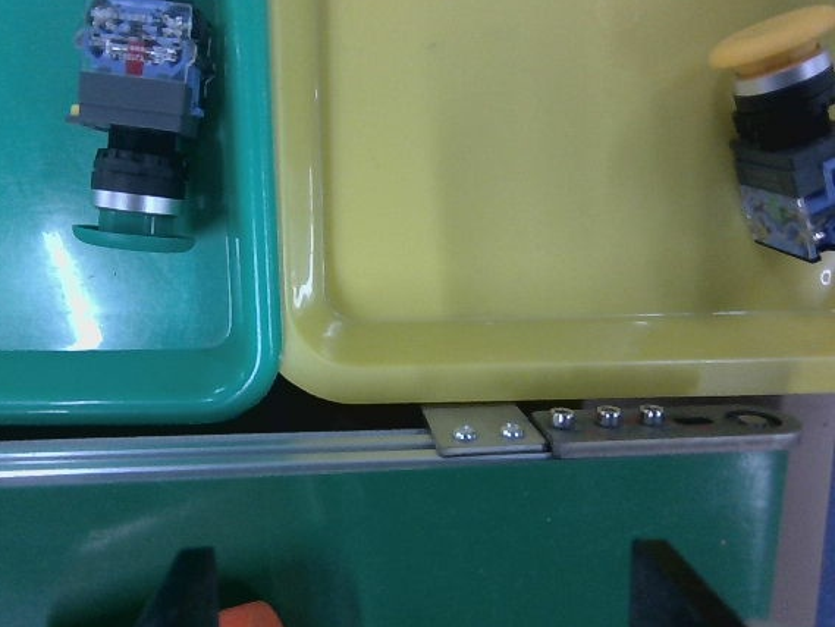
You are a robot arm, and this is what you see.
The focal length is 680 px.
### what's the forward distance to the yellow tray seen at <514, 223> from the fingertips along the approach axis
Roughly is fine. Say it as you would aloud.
eleven centimetres

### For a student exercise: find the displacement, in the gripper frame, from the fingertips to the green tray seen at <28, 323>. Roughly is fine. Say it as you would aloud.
left by fourteen centimetres, then up by four centimetres, then forward by ten centimetres

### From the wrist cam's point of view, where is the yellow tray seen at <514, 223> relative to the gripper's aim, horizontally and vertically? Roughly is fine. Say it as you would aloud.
right by four centimetres, then up by eight centimetres

